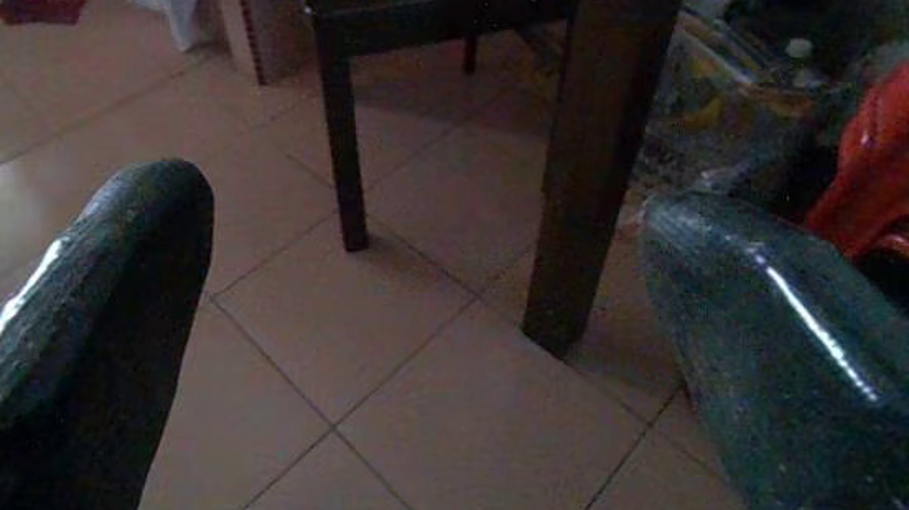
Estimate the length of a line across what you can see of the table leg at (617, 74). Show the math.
Actual size ≈ 7.5 cm
Edge pixels: (568, 65), (655, 82)
Size in the image = √((655 − 568)² + (82 − 65)²) = 89 px
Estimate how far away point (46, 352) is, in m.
0.060
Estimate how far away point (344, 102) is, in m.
0.848
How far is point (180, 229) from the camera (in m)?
0.087
